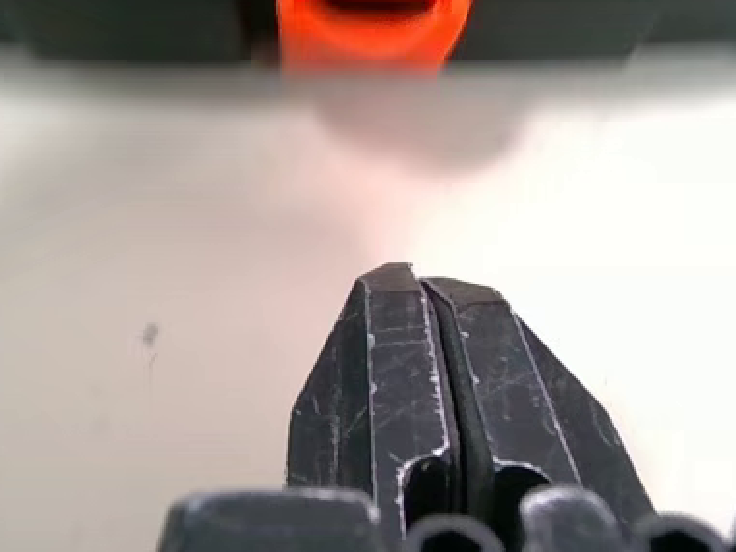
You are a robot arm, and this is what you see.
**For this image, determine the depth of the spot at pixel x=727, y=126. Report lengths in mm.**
The depth is 156 millimetres.

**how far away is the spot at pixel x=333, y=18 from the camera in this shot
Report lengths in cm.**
It's roughly 12.2 centimetres from the lens.

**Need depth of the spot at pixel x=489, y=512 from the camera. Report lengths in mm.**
It's about 62 millimetres away.

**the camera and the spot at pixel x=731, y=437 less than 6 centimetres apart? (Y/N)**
N

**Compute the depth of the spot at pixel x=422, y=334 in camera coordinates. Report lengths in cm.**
Close to 7.4 centimetres.

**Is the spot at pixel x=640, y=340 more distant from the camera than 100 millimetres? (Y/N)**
Y

